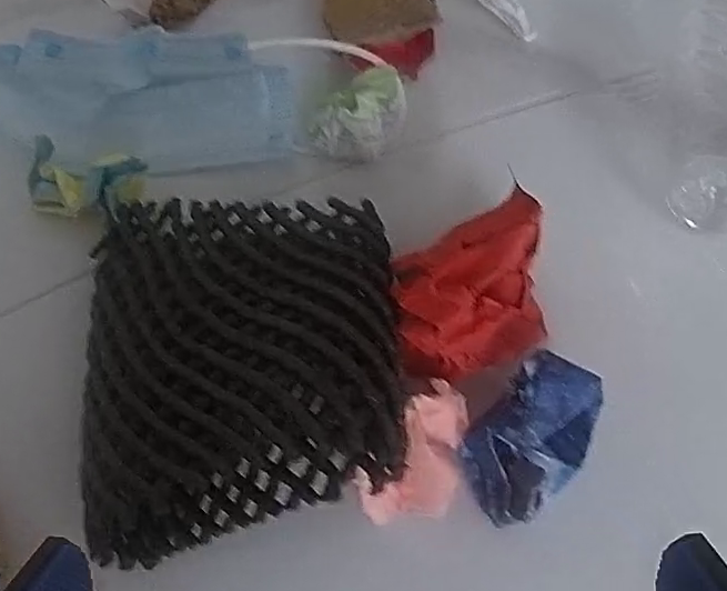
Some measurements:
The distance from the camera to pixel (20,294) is 25.9 centimetres.
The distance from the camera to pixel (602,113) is 30.4 centimetres.
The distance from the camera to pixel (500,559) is 20.4 centimetres.
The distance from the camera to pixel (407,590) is 20.0 centimetres.
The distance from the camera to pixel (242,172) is 28.8 centimetres.
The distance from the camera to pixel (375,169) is 28.6 centimetres.
